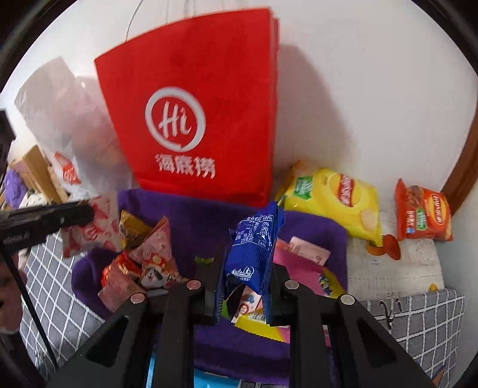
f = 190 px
true width of the blue snack packet @ <254, 236> (centimetres): 2.2
the purple cloth @ <228, 350> distance from lens (centimetres): 15.1
viewer distance to the yellow packet @ <331, 194> (centimetres): 25.6
